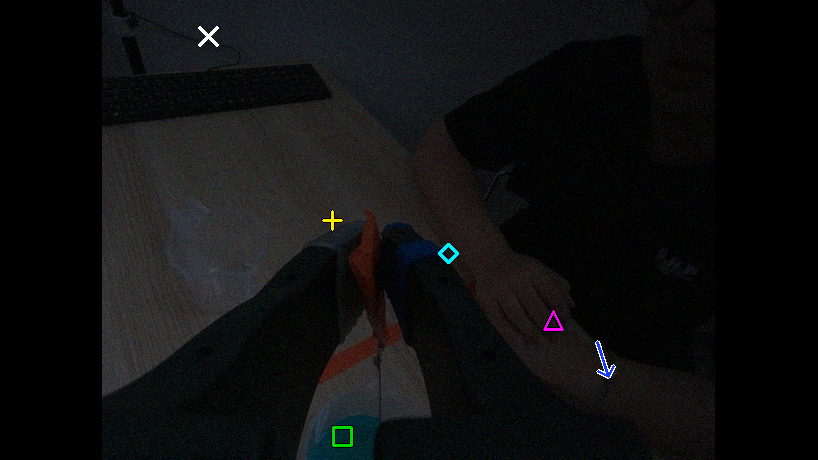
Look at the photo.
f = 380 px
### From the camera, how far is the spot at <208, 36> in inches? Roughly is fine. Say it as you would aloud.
Thirty-three inches

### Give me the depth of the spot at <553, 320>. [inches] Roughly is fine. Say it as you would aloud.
Sixteen inches

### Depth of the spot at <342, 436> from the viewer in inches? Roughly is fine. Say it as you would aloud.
Thirteen inches

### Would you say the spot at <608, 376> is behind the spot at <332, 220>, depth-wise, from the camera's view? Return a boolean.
False

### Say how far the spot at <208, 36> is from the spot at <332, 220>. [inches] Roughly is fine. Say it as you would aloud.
Twenty-five inches

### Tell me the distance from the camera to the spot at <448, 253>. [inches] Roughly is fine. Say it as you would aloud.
Twenty-two inches

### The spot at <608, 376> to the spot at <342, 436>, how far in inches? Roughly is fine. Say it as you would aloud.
Eleven inches

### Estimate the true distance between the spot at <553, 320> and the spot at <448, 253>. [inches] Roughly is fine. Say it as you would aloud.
Seven inches

